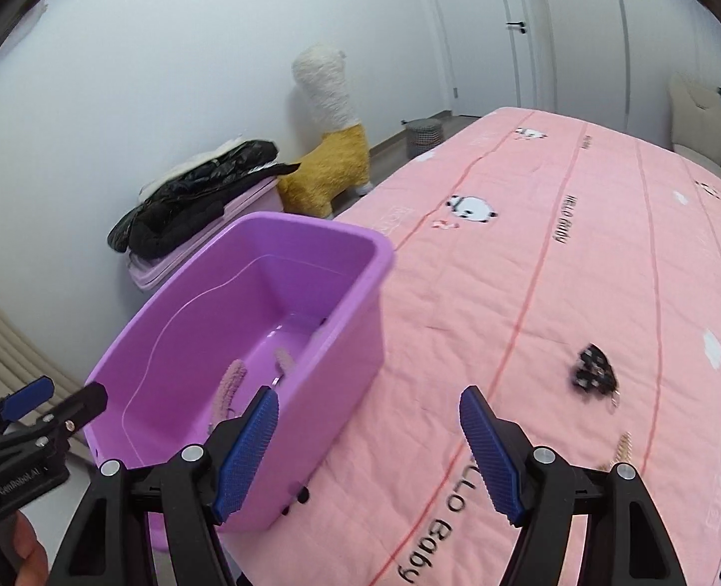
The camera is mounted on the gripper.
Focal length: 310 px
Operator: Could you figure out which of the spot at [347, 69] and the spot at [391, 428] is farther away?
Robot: The spot at [347, 69].
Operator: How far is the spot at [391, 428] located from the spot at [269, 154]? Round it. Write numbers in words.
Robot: One hundred eighteen centimetres.
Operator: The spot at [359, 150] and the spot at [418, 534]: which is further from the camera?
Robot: The spot at [359, 150].
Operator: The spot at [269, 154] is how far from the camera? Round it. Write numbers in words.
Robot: One hundred sixteen centimetres.
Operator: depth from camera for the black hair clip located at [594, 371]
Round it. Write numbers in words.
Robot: Twenty-eight centimetres.
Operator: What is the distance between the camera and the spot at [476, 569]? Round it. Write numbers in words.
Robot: Twenty centimetres.
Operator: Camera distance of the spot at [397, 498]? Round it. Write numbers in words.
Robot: Twenty-eight centimetres.
